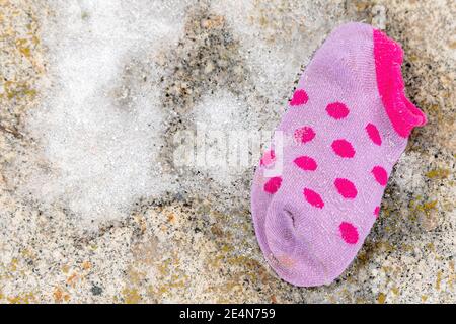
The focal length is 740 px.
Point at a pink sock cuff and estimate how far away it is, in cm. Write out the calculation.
Position in the image: (394, 85)
Edges: (376, 29), (407, 136)
Size in the image = √((407 − 376)² + (136 − 29)²) = 111 px
True size ≈ 6.5 cm
Depth = focal length × true size / size in the image = 740 × 6.5 / 111 = 43.3 cm
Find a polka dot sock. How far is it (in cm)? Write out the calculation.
Position in the image: (332, 157)
Edges: (290, 280), (377, 31)
Size in the image = √((377 − 290)² + (280 − 31)²) = 264 px
True size ≈ 15.6 cm
Depth = focal length × true size / size in the image = 740 × 15.6 / 264 = 43.7 cm
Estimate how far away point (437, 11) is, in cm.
42.9
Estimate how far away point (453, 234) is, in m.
0.434
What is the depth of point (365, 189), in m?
0.433
